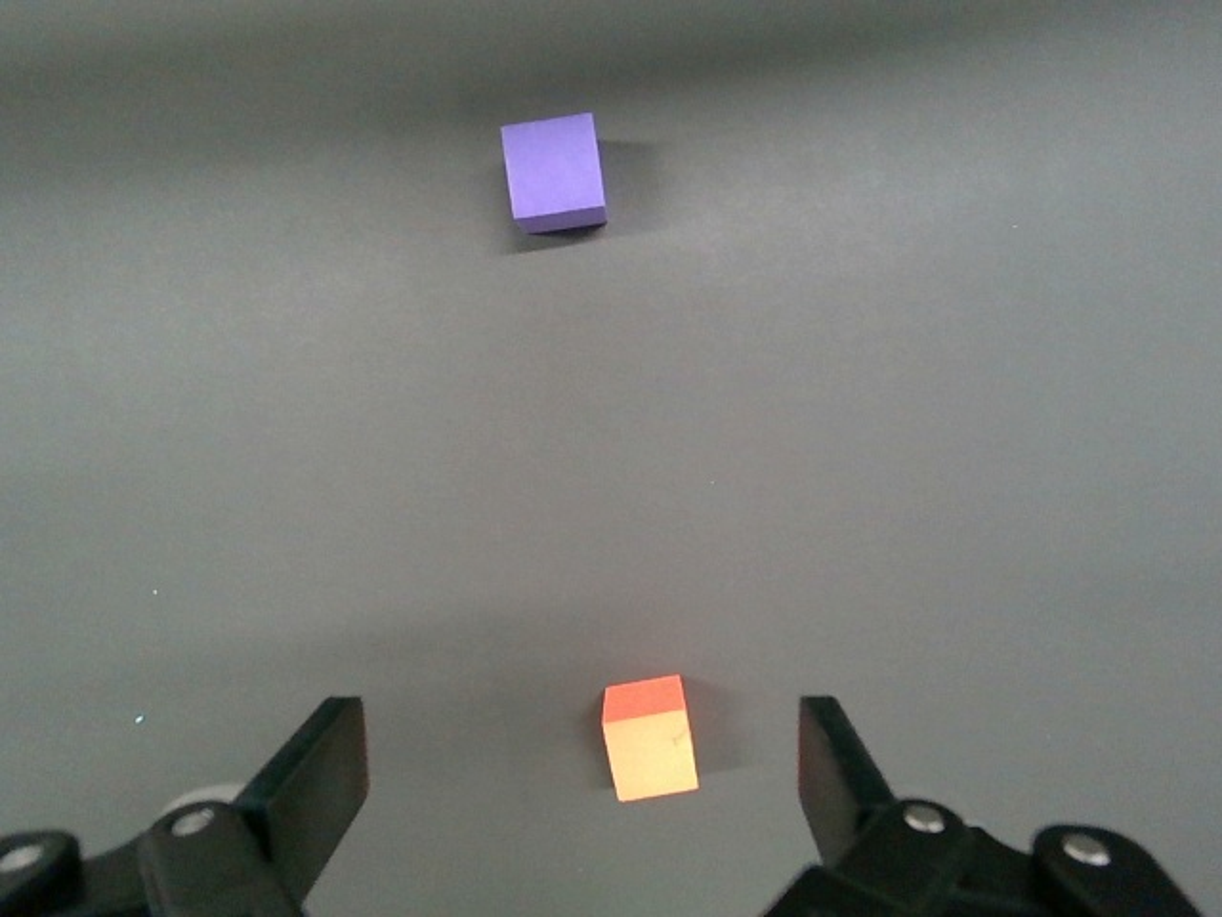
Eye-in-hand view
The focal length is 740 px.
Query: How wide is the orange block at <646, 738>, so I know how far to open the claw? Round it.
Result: 6 cm
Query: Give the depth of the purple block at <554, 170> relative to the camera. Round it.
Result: 49 cm
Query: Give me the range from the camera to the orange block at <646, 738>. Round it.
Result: 54 cm
